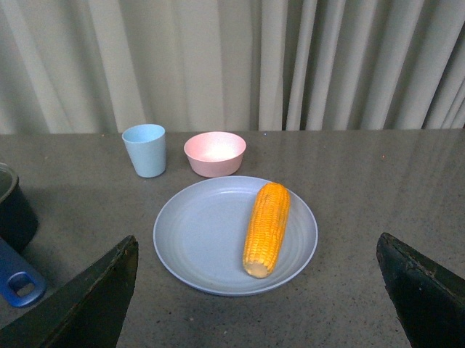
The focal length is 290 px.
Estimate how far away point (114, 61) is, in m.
0.612
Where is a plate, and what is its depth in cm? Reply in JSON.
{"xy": [196, 246], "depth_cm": 39.9}
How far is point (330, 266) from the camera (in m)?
0.377
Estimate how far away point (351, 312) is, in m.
0.323
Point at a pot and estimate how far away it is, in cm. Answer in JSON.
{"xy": [11, 211], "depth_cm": 38.0}
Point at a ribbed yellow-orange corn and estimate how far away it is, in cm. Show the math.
Location: (267, 228)
Opposite edges: (248, 225), (284, 235)
Apparent span = √((284 − 248)² + (235 − 225)²) = 37 px
Physical span ≈ 4.8 cm
Depth = focal length × physical span / apparent span = 290 × 4.8 / 37 = 37.6 cm
